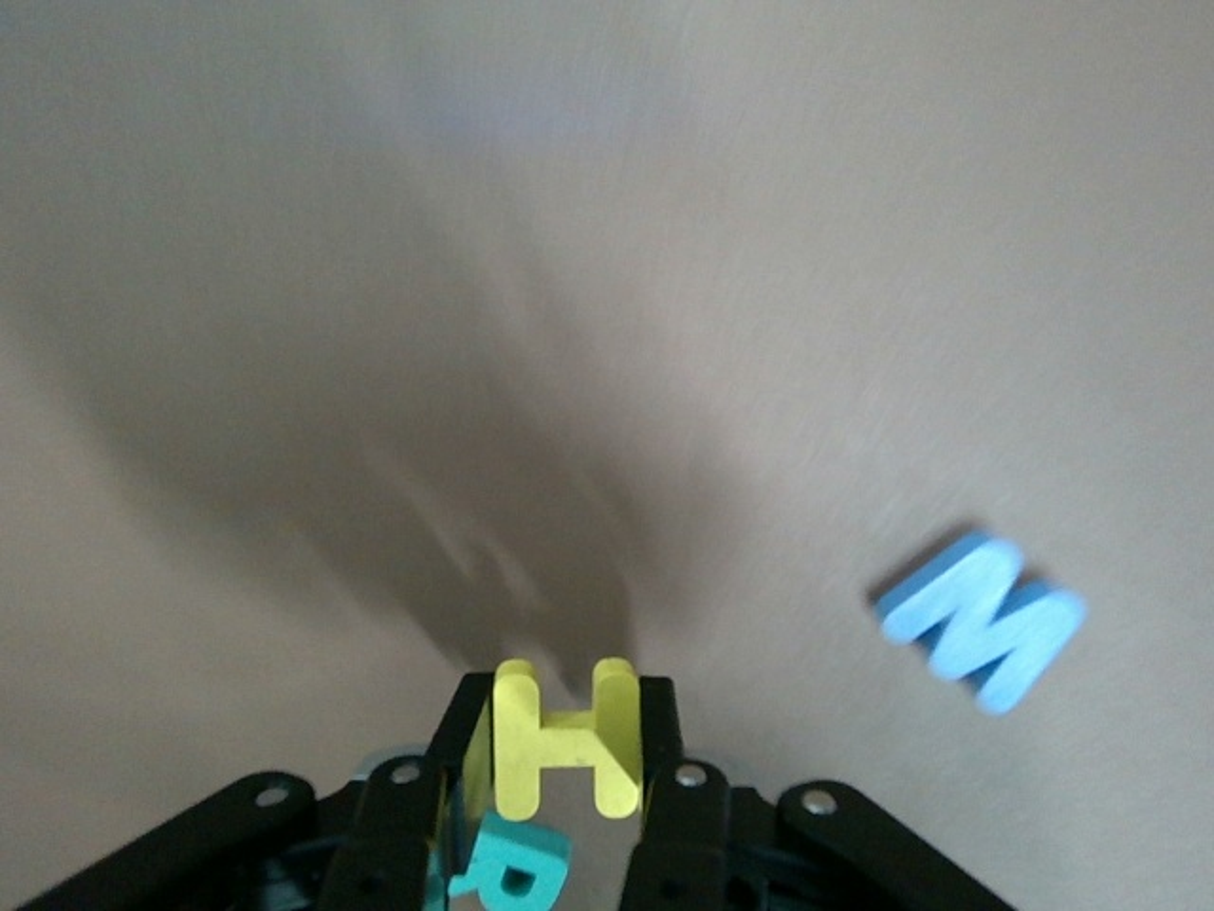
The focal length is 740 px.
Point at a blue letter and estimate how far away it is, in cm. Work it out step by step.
Position in the image: (1000, 631)
Endpoints: (923, 569), (1043, 667)
Size in pixels = sqrt((1043 - 923)^2 + (667 - 569)^2) = 155 px
Physical size ≈ 3.5 cm
Depth = focal length * physical size / size in pixels = 740 * 3.5 / 155 = 16.7 cm
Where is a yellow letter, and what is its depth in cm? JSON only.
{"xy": [533, 739], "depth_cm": 14.0}
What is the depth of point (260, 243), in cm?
15.4
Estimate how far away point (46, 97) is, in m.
0.149
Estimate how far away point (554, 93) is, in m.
0.143
